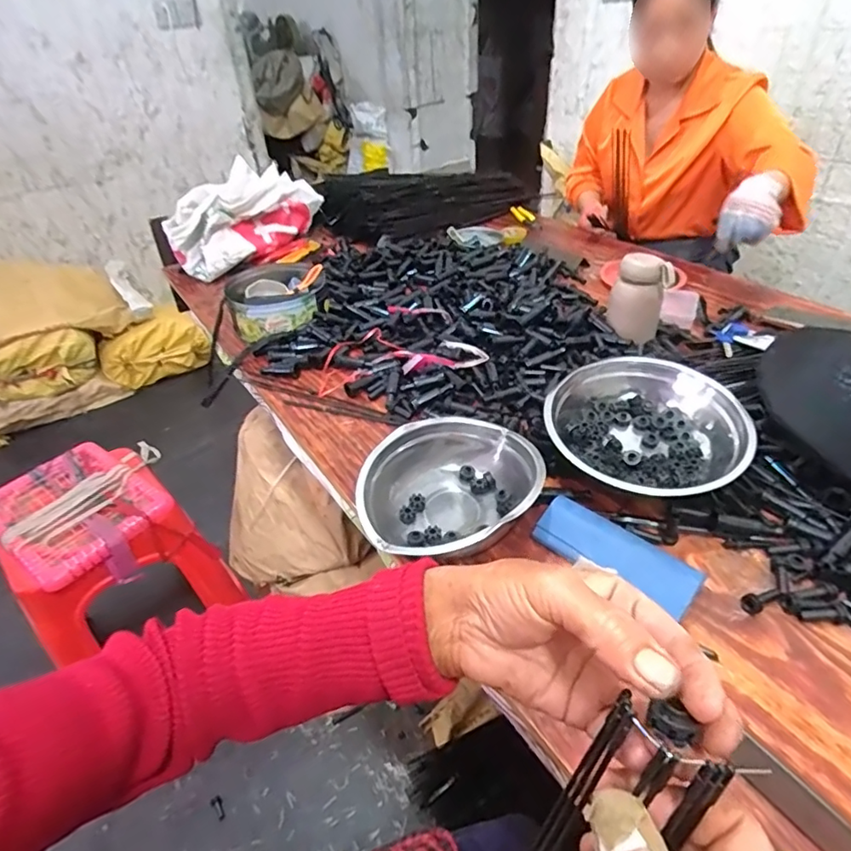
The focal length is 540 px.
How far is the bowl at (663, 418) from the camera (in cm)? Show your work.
Edge pixels: (543, 407), (756, 446)
True size ≈ 26.4 cm
Apparent size = √((756 - 543)² + (446 - 407)²) = 217 px
Distance = focal length · true size / apparent size = 540 · 26.4 / 217 = 65.7 cm
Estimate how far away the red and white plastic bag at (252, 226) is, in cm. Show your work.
Edge pixels: (175, 257), (308, 183)
True size ≈ 35.0 cm
Apparent size = √((308 - 175)² + (257 - 183)²) = 152 px
Distance = focal length · true size / apparent size = 540 · 35.0 / 152 = 124.3 cm
